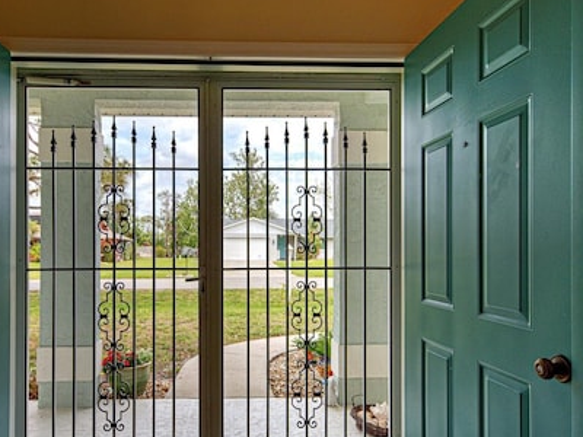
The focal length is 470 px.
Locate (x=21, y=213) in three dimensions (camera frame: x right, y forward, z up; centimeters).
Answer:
(-137, 225, 3)

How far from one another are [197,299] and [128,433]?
2.59 ft

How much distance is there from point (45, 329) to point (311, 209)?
1516 mm

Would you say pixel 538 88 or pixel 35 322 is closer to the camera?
pixel 538 88

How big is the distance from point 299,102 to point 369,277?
99 centimetres

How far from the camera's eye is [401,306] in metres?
2.52

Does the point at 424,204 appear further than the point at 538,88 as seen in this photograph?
Yes

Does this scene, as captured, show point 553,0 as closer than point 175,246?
Yes

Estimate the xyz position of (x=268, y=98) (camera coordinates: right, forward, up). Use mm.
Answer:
(-127, 2512, 626)

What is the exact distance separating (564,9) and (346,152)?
1.29m

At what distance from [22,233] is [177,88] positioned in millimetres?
1088

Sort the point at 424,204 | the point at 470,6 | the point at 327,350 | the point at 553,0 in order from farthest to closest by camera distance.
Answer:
the point at 327,350 → the point at 424,204 → the point at 470,6 → the point at 553,0

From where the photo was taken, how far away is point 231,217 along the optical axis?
2.45 meters

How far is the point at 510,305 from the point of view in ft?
5.06

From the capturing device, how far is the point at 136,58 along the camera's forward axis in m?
2.28

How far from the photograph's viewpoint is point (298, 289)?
2.50m

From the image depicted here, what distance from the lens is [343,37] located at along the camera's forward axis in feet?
7.81

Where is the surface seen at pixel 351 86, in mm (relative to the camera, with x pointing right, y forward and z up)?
(302, 2550, 681)

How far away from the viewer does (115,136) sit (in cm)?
237

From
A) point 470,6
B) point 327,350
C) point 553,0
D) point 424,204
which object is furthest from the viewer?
point 327,350

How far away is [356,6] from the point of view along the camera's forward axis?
2401 millimetres

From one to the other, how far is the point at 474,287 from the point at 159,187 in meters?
1.53

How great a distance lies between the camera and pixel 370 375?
2.55 meters
